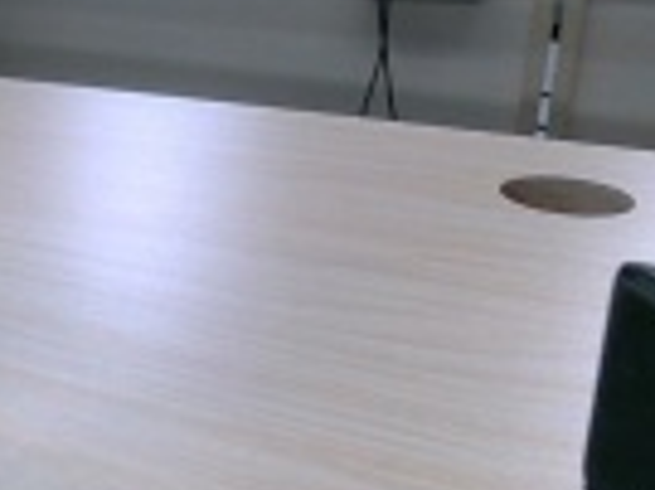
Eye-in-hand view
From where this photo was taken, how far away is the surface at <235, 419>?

roughly 26.3 cm

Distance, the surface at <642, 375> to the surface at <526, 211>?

roughly 33.0 cm

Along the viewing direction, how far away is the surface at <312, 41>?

roughly 154.9 cm

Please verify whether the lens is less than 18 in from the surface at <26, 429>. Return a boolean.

true

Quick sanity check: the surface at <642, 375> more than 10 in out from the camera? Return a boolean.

false

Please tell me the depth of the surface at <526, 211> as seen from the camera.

roughly 42.7 cm

